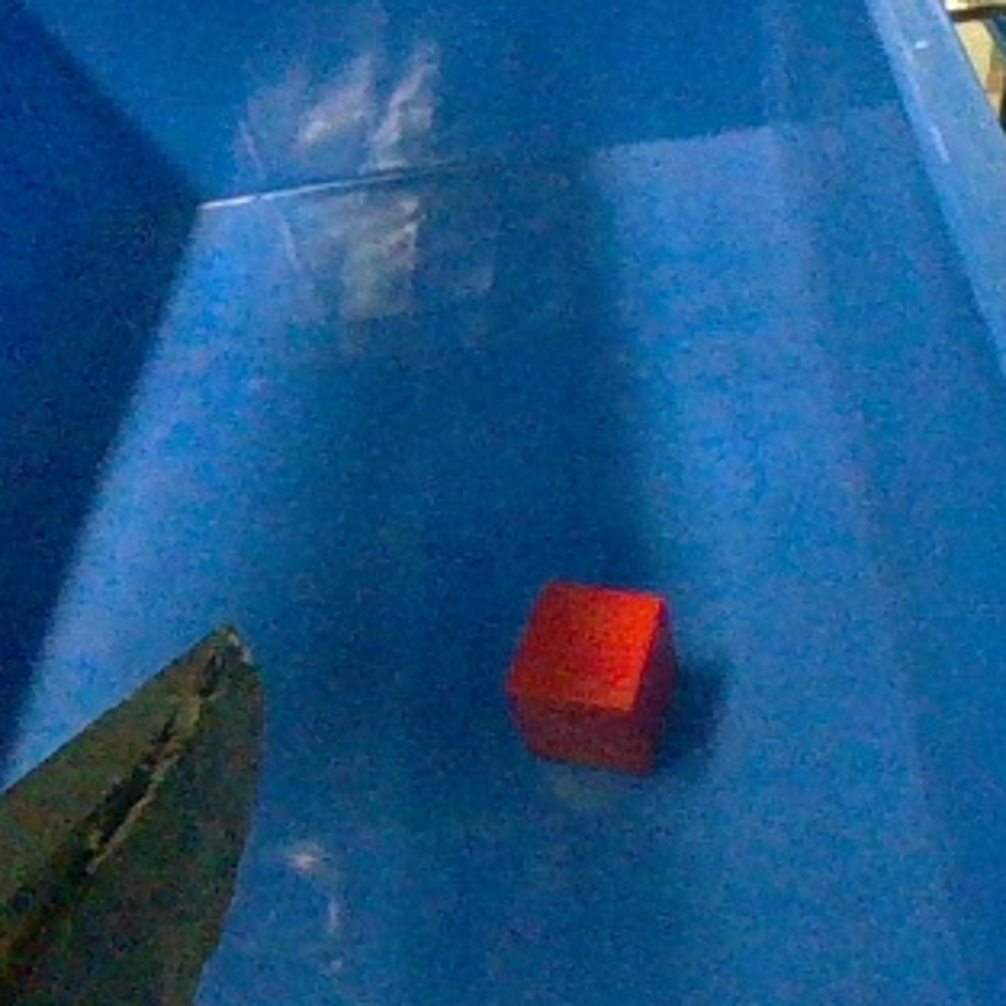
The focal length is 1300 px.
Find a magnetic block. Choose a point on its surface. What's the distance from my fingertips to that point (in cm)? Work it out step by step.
Where the fingertips would meet: at (799, 683), depth ≈ 10.1 cm
Magnetic block: at (592, 673), depth ≈ 32.5 cm
Forward = object depth - fingertip depth = 32.5 - 10.1 = 22.4 cm
Right of the fingertips ≈ -3.2 cm
Down from the fingertips ≈ 4.8 cm
Straight-line distance = √(forward² + right² + down²) = √(22.4² + (-3.2)² + 4.8²) = 23.1 cm
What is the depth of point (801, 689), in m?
0.363
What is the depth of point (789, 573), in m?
0.394
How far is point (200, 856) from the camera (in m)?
0.088
